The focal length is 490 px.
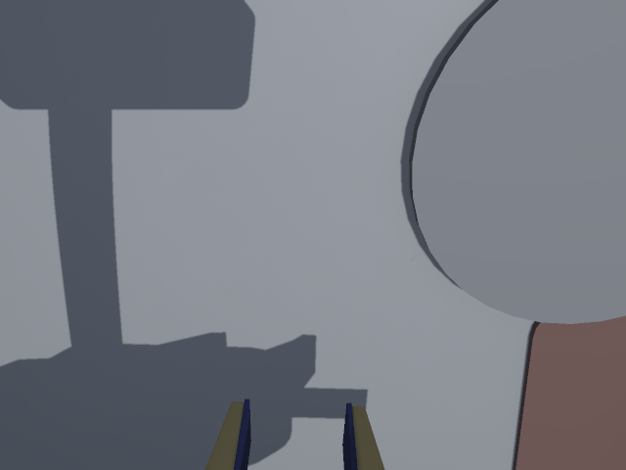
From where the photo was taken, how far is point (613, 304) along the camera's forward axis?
0.15 meters

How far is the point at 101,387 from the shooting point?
16.5 centimetres

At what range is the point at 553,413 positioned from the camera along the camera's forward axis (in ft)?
0.56

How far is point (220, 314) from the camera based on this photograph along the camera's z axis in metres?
0.15

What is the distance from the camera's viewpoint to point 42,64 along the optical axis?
121 millimetres

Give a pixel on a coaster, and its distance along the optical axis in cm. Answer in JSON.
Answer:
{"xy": [570, 157], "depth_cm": 12.8}

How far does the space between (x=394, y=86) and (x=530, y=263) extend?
64 millimetres

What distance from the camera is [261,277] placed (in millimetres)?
148

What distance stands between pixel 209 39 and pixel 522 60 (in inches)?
2.97

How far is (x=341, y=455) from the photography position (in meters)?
0.18

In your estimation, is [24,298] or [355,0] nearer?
[355,0]

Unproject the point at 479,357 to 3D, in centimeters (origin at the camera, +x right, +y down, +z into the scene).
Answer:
(5.5, 4.0, 16.3)

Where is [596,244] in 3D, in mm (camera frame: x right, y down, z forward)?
(79, 3, 139)

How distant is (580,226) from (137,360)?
0.14 metres

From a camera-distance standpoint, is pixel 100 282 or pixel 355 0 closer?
pixel 355 0

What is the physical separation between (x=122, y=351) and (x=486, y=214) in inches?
4.76

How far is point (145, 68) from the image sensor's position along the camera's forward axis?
0.400 feet
